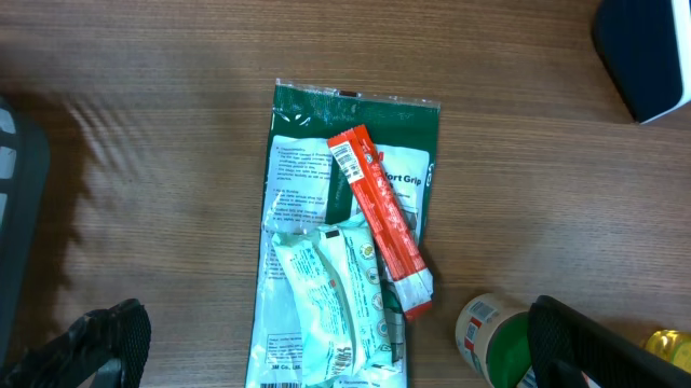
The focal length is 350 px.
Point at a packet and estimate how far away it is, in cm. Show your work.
Position in the image: (327, 260)
Edge pixels: (297, 307), (381, 289)
Apparent size = √((381 − 297)² + (307 − 289)²) = 86 px
True size ≈ 6.2 cm
Distance from the camera = focal length × true size ÷ apparent size = 350 × 6.2 ÷ 86 = 25.2 cm
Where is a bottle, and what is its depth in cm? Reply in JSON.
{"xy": [667, 344], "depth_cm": 30.5}
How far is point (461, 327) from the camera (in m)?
0.283
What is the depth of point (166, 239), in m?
0.286
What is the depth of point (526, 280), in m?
0.307
